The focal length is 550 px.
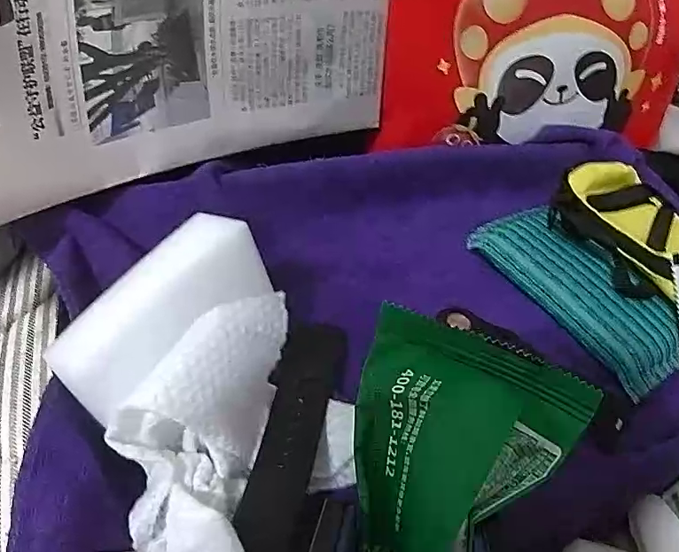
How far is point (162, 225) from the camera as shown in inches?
9.95

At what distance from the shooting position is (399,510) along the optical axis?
10.8 cm

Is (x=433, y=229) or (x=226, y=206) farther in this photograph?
(x=433, y=229)

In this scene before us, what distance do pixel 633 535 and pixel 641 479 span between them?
0.02m

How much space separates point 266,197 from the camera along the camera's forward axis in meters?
0.27

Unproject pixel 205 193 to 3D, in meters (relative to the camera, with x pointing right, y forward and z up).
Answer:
(-0.066, 0.260, 0.042)

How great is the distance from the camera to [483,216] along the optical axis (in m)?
0.30

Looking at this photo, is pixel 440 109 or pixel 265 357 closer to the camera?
pixel 265 357

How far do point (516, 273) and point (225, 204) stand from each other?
14.4 cm

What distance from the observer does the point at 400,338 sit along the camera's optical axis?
0.417ft

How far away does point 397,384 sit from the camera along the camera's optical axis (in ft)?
0.40

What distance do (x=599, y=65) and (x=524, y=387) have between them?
0.28m

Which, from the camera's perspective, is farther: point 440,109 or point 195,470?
point 440,109

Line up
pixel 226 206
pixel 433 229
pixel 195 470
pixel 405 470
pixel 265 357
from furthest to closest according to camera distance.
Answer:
1. pixel 433 229
2. pixel 226 206
3. pixel 265 357
4. pixel 195 470
5. pixel 405 470

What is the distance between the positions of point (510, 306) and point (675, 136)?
9.45 inches

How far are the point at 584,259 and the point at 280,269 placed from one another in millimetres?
148

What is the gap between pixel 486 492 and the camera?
4.03 inches

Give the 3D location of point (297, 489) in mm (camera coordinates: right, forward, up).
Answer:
(-14, 160, -66)

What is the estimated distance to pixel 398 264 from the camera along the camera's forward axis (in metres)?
0.27

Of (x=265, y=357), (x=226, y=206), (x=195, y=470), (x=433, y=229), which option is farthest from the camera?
(x=433, y=229)

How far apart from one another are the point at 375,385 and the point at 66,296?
15.2 cm

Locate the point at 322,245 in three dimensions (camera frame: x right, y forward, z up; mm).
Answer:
(-9, 277, 15)

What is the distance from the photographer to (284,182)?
27.6 cm
